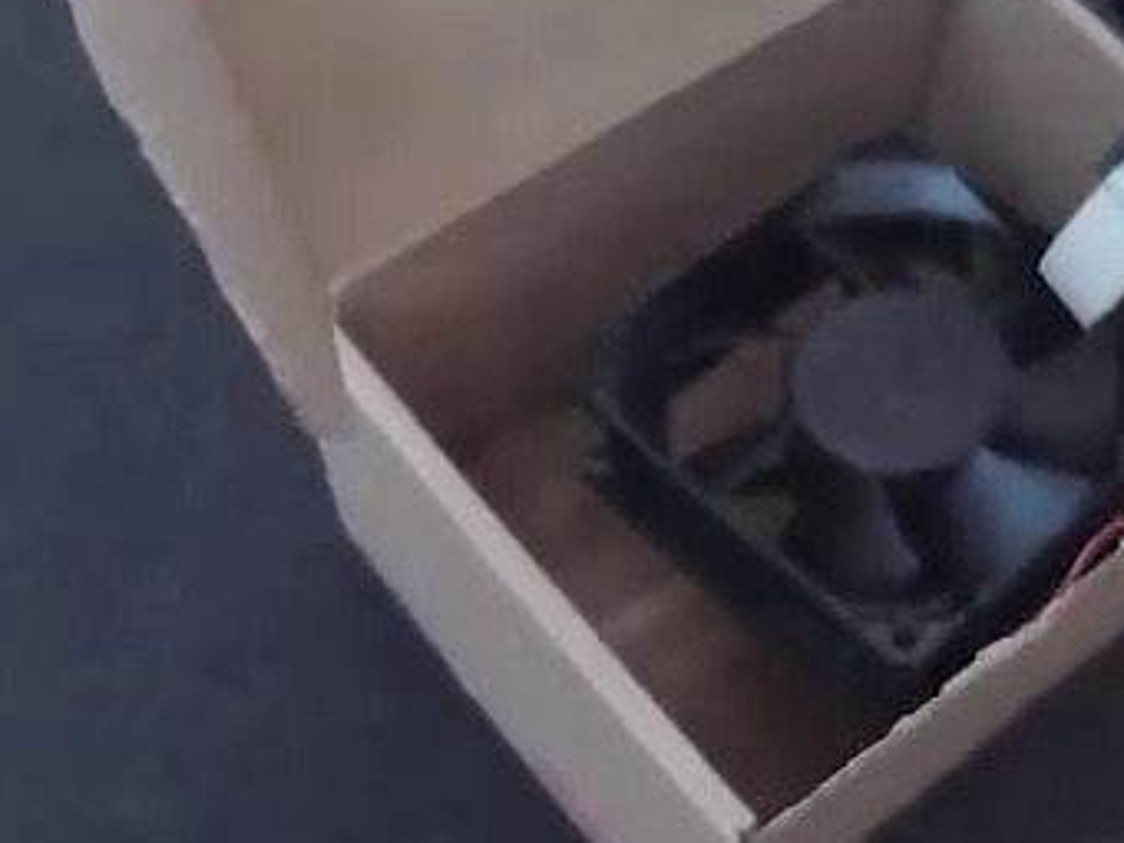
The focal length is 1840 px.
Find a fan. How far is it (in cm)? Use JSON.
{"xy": [854, 418], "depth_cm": 33.5}
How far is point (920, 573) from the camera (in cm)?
33.7
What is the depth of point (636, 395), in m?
0.36
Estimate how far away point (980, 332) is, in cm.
34.1
